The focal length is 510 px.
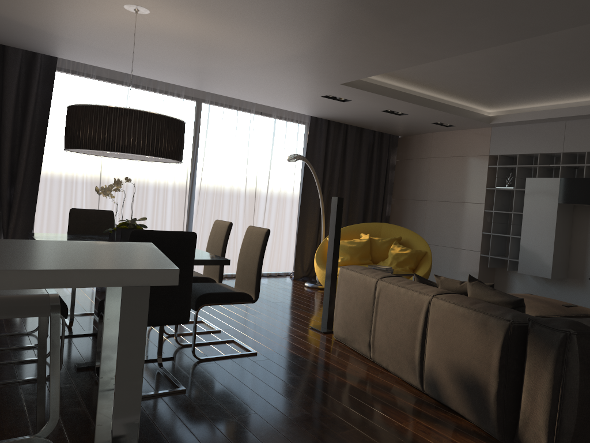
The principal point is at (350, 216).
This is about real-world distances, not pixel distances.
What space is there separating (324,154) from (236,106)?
60.1 inches

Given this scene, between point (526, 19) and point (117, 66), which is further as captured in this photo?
point (117, 66)

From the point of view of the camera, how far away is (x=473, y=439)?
272cm

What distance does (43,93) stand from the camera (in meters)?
5.56

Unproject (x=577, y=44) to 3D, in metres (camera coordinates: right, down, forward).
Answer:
(1.89, -1.42, 4.21)

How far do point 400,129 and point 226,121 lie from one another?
2.75 m

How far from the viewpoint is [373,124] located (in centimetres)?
790

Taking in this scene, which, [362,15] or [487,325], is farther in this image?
[362,15]

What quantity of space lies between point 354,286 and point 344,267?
31 cm

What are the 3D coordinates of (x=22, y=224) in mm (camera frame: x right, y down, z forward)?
(-3590, 84, 5548)

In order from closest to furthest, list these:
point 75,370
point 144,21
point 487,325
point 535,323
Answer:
point 535,323
point 487,325
point 75,370
point 144,21

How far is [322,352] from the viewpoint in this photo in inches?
161

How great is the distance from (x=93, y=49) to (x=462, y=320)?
435cm

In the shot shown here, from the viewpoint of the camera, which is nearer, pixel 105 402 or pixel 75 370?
pixel 105 402

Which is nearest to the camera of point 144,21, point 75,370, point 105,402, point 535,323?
point 105,402

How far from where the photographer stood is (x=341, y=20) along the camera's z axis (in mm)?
3599

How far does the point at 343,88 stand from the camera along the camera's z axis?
568 cm

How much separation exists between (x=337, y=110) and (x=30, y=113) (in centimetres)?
362

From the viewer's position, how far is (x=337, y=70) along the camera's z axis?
4.95 m

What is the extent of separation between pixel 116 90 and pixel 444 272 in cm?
521

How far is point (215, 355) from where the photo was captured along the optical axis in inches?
149

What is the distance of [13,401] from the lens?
2.71m

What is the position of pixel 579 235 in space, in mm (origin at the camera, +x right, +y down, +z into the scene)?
(2961, 247, 6549)
